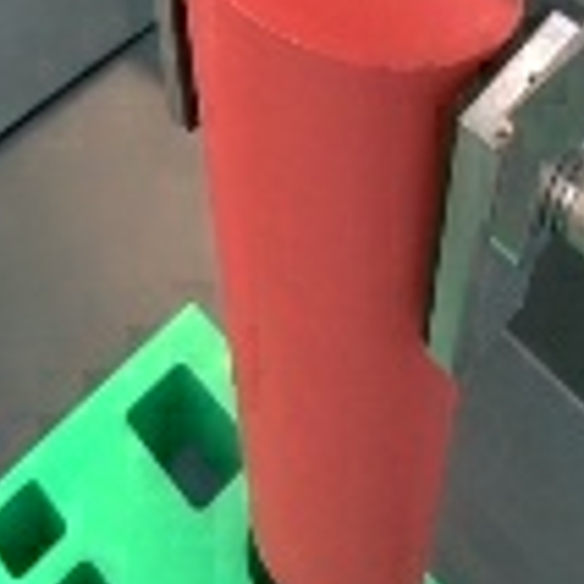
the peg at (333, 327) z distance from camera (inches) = 6
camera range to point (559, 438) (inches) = 17
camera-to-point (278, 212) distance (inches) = 5
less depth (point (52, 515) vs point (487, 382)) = point (52, 515)
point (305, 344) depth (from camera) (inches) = 6
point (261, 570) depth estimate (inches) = 14
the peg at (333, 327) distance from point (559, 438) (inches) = 13
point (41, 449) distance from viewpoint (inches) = 15
